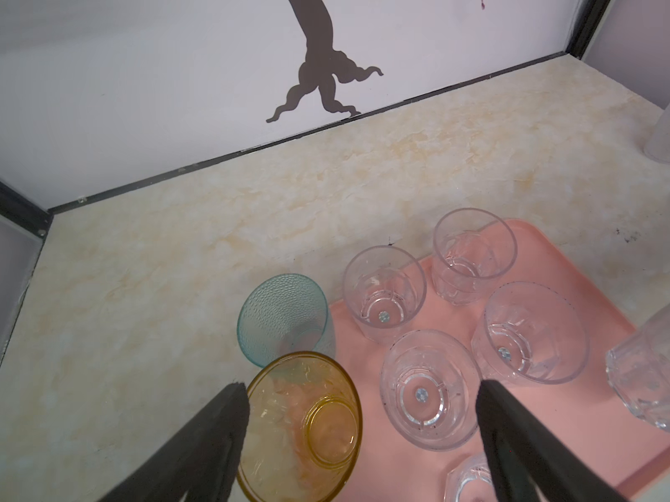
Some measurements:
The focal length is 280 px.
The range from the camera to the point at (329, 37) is 0.498 m.
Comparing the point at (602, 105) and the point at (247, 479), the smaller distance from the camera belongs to the point at (247, 479).
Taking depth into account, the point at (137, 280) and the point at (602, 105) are 0.852 m apart.
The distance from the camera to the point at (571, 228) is 0.367 m.
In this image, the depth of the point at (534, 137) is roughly 0.465 m.
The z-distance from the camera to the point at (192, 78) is 0.489 m.
